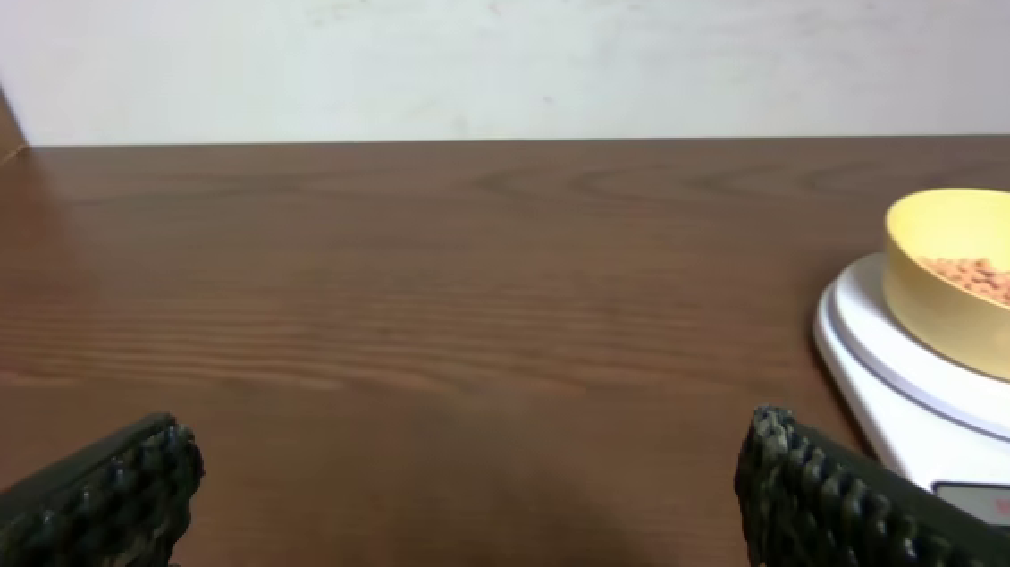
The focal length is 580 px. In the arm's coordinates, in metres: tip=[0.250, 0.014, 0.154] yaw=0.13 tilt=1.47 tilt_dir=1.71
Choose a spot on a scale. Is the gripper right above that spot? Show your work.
Scale: at (951, 421)
Going straight down, the gripper lands: below the image
Offset right in the image ≈ 0.213 m
Offset up in the image ≈ 0.117 m
Image right, in the arm's axes = (cos(yaw), sin(yaw)) = (cos(0.13), sin(0.13)) = (0.992, 0.130)
Image up, in the arm's axes = (-sin(yaw), cos(yaw)) = (-0.130, 0.992)
Move = offset right × image right + offset up × image up = 0.213 × (0.992, 0.130) + 0.117 × (-0.130, 0.992) = (0.196, 0.144) m
New position = tip + move = (0.250, 0.014) + (0.196, 0.144) = (0.446, 0.158) m
Distance to move = √(0.196² + 0.144²) = 0.243 m
Lined up (within 0.02 m)? 0.243 ≥ 0.02, so no
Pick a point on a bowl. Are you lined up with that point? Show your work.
Bowl: at (946, 224)
Going straight down, the gripper lands: below the image
Offset right in the image ≈ 0.261 m
Offset up in the image ≈ 0.218 m
Image right, in the arm's axes = (cos(yaw), sin(yaw)) = (cos(0.13), sin(0.13)) = (0.992, 0.130)
Image up, in the arm's axes = (-sin(yaw), cos(yaw)) = (-0.130, 0.992)
Move = offset right × image right + offset up × image up = 0.261 × (0.992, 0.130) + 0.218 × (-0.130, 0.992) = (0.231, 0.250) m
New position = tip + move = (0.250, 0.014) + (0.231, 0.250) = (0.481, 0.264) m
Distance to move = √(0.231² + 0.250²) = 0.340 m
Lined up (within 0.02 m)? 0.340 ≥ 0.02, so no
